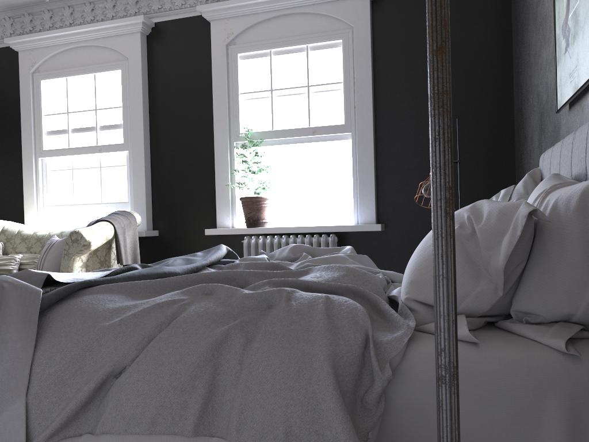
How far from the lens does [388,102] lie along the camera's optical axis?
5462mm

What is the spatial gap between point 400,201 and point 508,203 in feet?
13.1

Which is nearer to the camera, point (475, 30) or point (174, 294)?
point (174, 294)

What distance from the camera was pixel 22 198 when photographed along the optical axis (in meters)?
6.90

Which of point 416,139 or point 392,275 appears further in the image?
point 416,139

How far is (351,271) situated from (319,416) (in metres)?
0.83

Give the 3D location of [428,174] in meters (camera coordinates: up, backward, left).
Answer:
(0.59, -5.36, -1.40)

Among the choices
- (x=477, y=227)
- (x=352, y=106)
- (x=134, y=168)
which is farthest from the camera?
(x=134, y=168)

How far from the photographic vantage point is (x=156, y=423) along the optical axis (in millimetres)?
1484

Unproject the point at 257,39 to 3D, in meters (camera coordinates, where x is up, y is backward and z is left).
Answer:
(2.17, -5.78, 0.41)

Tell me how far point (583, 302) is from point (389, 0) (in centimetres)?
481

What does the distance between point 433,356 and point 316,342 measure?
0.33 m

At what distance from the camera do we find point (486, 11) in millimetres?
5158

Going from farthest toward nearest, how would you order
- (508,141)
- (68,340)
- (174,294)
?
(508,141), (174,294), (68,340)

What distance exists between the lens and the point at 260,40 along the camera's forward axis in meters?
5.77

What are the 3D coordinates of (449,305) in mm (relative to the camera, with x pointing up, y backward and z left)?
(-111, -764, -232)

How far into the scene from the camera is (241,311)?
1703mm

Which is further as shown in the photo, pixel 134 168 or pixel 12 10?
pixel 12 10

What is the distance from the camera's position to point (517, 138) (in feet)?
16.1

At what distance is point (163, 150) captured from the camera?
6.26 meters

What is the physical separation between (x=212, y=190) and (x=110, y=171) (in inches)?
56.0

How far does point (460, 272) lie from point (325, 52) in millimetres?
4486

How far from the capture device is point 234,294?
1787 millimetres
